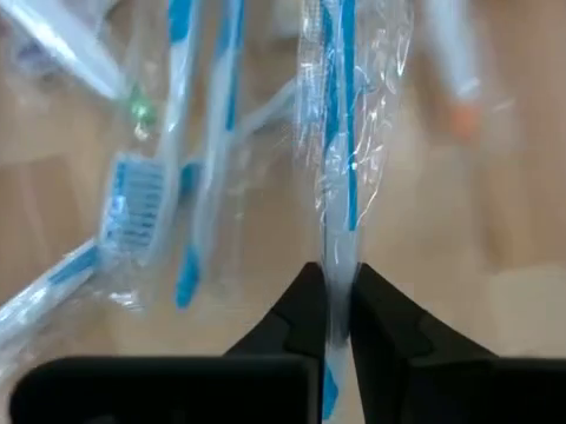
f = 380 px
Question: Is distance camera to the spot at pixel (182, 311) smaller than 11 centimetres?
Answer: nope

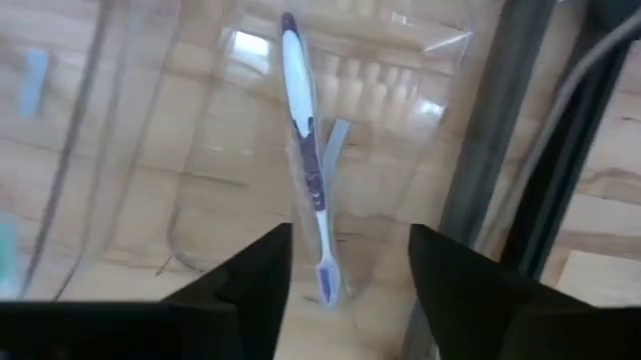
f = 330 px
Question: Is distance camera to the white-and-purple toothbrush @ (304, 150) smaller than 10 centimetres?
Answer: nope

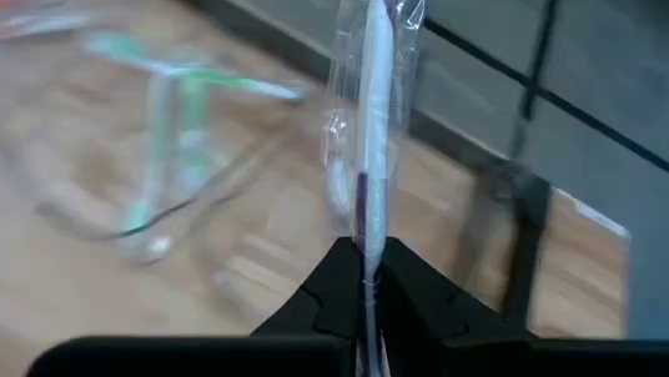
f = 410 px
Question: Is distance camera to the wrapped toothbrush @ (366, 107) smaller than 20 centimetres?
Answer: yep

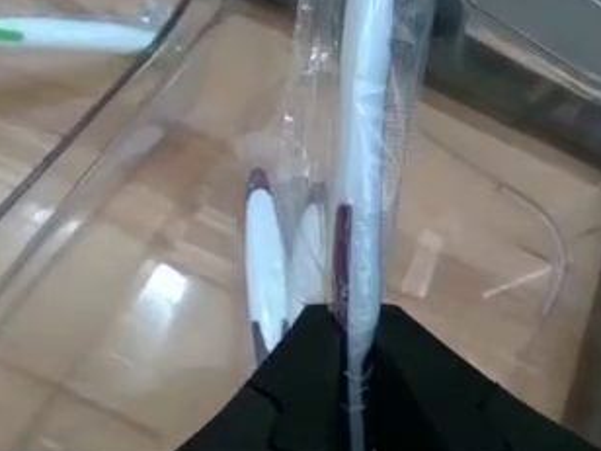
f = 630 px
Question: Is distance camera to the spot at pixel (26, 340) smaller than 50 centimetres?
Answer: yep

